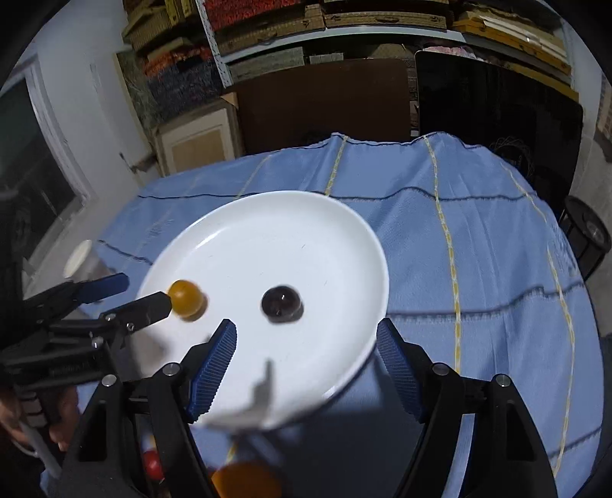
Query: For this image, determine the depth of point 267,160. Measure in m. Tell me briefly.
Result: The distance from the camera to point 267,160 is 0.416 m.
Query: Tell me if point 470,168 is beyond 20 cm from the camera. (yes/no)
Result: Yes
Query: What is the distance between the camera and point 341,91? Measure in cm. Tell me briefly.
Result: In camera coordinates, point 341,91 has a depth of 84.4 cm.
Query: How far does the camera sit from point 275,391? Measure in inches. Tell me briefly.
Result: Along the camera's viewing axis, point 275,391 is 6.1 in out.
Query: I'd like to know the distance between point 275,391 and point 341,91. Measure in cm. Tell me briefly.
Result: The actual distance between point 275,391 and point 341,91 is close to 111.0 cm.
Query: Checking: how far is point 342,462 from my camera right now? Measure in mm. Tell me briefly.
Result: Looking through the camera, point 342,462 is about 119 mm away.
